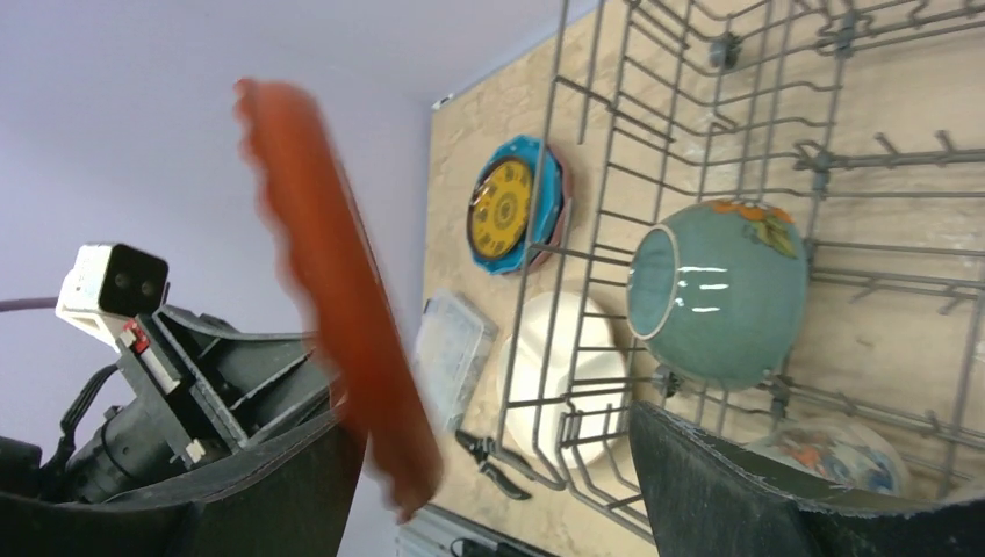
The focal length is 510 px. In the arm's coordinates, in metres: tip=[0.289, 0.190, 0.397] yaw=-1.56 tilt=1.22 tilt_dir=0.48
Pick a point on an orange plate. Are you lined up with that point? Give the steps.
Orange plate: pixel (306, 196)
Going straight down, the gripper lands at: (493, 408)
Gap right in the picture: about -0.001 m
Gap up in the picture: about 0.051 m
Picture right, in the arm's axes = (cos(yaw), sin(yaw)) = (cos(-1.56), sin(-1.56)) = (0.011, -1.000)
Picture up, in the arm's axes = (-sin(yaw), cos(yaw)) = (1.000, 0.011)
Move = gap right * picture right + gap up * picture up = -0.001 * (0.011, -1.000) + 0.051 * (1.000, 0.011) = (0.051, 0.002) m
Target = tip + move = (0.289, 0.190) + (0.051, 0.002) = (0.340, 0.192) m
Length of the move = sqrt(0.051^2 + 0.002^2) = 0.051 m
Lined up (within 0.02 m)? 0.051 >= 0.02, so no
